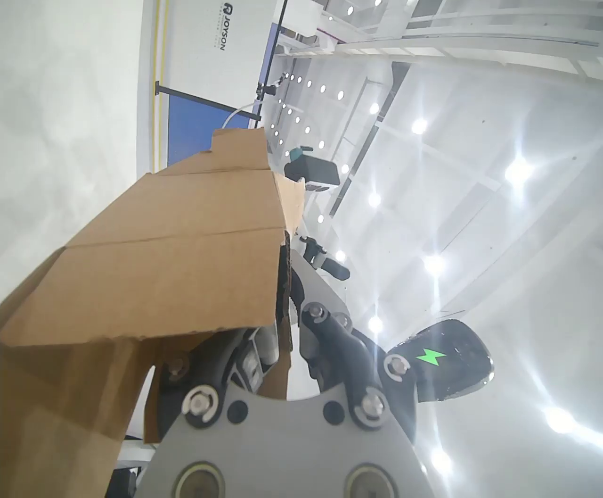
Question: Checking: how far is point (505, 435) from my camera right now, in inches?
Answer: Maybe 112.5 inches.

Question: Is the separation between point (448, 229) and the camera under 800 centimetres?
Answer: yes

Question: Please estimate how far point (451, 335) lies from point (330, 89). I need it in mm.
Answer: It's about 8755 millimetres.

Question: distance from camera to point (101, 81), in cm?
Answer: 33.1 centimetres, roughly.

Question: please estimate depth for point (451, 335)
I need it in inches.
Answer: Estimated at 20.4 inches.

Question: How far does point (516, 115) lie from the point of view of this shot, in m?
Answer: Roughly 3.425 metres from the viewpoint.

